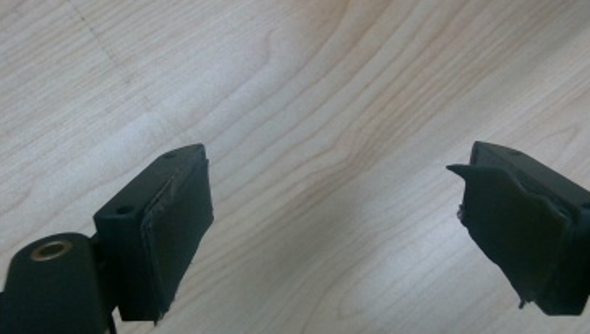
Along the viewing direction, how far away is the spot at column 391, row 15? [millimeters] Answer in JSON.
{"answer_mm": 182}
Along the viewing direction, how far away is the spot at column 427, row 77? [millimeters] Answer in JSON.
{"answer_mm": 176}
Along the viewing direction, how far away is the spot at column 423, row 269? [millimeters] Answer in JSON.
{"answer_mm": 159}
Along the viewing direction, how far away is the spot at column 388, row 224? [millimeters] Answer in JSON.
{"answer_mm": 163}
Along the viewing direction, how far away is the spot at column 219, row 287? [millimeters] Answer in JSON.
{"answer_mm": 158}
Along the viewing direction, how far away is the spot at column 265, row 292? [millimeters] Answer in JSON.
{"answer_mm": 158}
